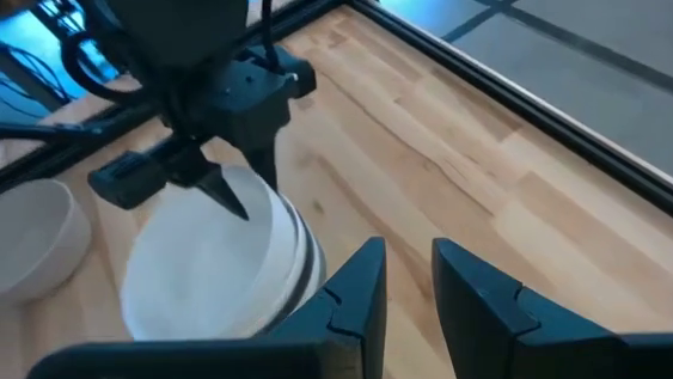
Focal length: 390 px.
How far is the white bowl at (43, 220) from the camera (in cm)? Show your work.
Real size ~ 15.0 cm
Edges: (45, 179), (45, 292)
Size in the image = 292 - 179 = 113 px
Depth = focal length * real size / size in the image = 390 * 15.0 / 113 = 51.8 cm
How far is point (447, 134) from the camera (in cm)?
51.3
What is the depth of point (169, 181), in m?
0.267
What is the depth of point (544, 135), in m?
0.480
